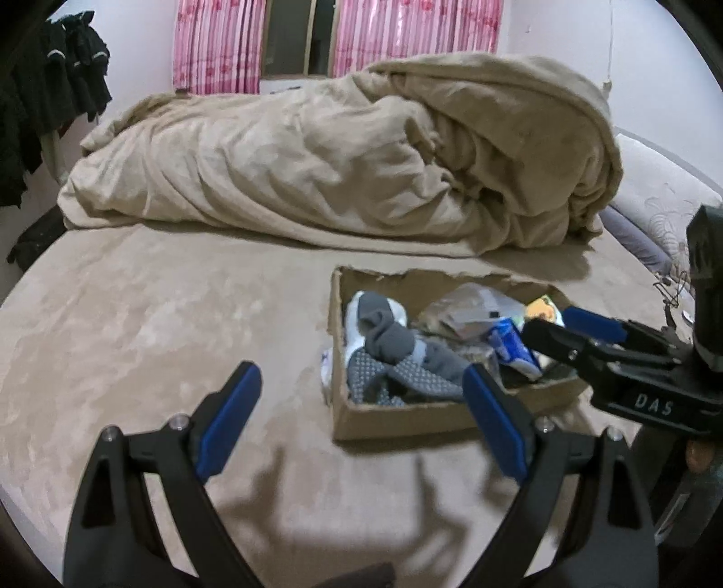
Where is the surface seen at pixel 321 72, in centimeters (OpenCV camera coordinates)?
(-37.3, -213.0, 204.1)

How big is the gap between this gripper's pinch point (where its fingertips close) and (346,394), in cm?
2.2

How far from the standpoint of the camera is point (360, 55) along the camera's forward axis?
1.814 m

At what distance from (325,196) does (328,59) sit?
2623 mm

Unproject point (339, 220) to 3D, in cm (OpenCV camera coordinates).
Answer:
(-2.7, -9.8, 36.8)

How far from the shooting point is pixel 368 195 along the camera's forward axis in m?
0.349

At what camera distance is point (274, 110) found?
16.55 inches

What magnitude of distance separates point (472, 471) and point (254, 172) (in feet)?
1.362

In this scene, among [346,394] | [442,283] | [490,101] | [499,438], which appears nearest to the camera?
[499,438]

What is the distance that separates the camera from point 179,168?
335mm

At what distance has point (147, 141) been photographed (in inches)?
12.87

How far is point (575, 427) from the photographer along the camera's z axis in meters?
0.193

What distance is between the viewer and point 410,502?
0.149 meters

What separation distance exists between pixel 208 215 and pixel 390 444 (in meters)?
0.383

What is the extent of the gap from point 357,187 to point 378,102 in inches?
5.85

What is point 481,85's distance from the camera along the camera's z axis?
0.266 meters

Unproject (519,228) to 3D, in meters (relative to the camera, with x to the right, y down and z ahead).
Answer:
(0.279, -0.113, 0.419)

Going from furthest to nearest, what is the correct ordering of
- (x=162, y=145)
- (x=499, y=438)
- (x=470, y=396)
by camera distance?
(x=162, y=145), (x=470, y=396), (x=499, y=438)

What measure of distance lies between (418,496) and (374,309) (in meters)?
0.144

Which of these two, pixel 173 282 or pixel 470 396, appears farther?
pixel 173 282

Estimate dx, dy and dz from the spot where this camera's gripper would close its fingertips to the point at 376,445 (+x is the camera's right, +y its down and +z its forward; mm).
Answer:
(13, 76, 50)

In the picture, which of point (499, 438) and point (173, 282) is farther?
point (173, 282)

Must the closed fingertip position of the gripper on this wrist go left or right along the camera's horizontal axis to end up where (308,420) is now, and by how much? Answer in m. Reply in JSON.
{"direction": "left", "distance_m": 0.038}

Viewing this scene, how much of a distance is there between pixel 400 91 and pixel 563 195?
323 mm

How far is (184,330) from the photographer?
0.236 metres

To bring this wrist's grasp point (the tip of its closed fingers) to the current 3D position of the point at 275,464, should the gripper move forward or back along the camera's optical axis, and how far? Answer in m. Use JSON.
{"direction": "forward", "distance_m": 0.028}
